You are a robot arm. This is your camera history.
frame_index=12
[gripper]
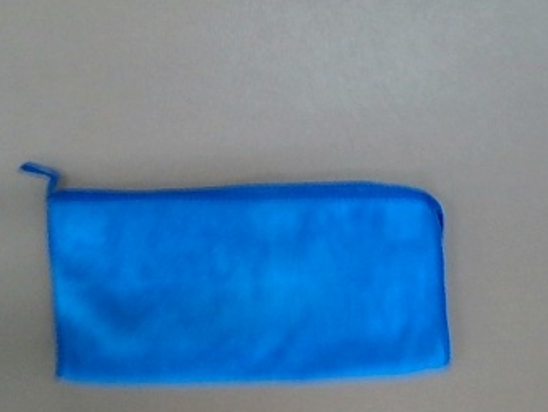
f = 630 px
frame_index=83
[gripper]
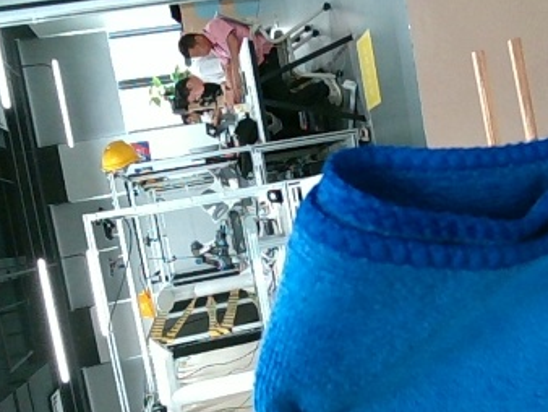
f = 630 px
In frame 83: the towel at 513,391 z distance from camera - 14.2 centimetres
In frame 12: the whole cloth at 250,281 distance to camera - 46.7 centimetres
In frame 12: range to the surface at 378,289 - 46.5 centimetres
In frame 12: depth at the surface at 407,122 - 45.0 centimetres
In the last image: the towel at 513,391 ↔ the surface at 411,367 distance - 2.6 centimetres
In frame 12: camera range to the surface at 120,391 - 48.3 centimetres
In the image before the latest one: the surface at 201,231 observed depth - 46.2 centimetres
